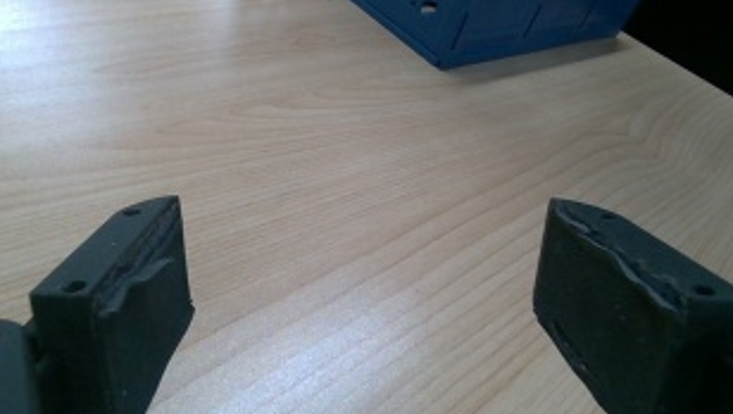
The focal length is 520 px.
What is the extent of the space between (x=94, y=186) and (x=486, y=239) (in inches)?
6.81

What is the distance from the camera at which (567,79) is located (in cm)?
40.6

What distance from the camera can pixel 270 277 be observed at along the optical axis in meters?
0.19

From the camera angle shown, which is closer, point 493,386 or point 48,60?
point 493,386

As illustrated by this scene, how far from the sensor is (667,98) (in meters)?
0.43

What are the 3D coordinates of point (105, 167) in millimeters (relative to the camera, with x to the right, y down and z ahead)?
(-109, -16, 210)

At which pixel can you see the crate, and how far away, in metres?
(493, 1), 0.341 metres

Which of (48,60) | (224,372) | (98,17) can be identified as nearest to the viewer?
(224,372)

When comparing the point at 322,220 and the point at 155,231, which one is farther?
the point at 322,220

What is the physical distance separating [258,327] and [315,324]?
0.82 inches

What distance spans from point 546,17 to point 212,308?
1.112ft

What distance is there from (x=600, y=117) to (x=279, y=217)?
260 mm

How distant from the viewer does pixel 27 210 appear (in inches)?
7.24

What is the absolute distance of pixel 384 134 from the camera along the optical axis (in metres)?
0.28

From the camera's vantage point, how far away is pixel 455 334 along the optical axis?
0.656 feet

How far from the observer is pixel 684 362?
0.07 metres

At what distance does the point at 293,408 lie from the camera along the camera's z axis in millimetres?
160

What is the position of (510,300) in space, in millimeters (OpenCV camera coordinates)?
(61, 40, 222)
